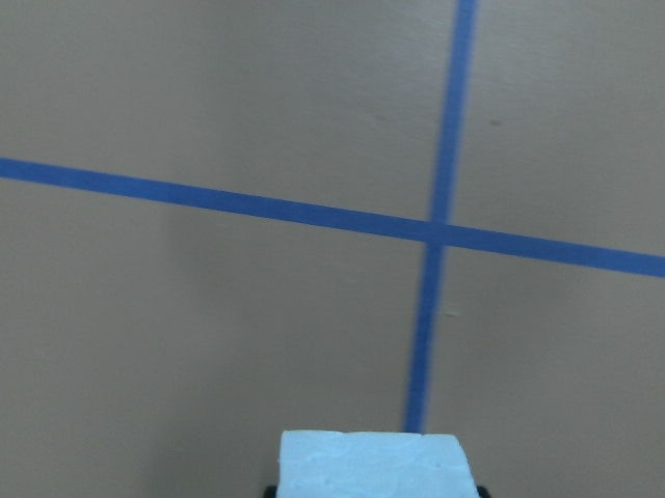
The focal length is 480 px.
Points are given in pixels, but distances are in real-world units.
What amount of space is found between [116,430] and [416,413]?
152 millimetres

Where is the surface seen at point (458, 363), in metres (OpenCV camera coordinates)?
(0.062, 0.057, 0.236)

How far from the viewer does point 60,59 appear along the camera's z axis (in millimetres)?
244

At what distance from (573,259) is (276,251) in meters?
0.145

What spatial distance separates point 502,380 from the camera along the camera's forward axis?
235 millimetres

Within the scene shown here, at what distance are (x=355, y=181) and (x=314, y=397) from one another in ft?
0.361

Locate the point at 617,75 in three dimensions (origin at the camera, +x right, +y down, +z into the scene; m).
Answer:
(0.138, -0.083, 0.231)

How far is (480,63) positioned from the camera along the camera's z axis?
0.768ft

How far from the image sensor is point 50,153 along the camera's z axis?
0.245m

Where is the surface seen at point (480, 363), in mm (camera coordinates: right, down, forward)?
(73, 57, 236)

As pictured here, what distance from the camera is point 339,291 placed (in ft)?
0.781

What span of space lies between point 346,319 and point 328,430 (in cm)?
5.6

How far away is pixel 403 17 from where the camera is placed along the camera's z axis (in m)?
0.236

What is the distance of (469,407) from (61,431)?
0.208m

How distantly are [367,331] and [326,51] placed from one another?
141 mm

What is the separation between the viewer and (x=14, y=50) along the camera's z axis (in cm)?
24.5

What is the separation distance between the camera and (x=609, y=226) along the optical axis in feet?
0.761

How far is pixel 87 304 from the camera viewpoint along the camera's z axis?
24.5cm
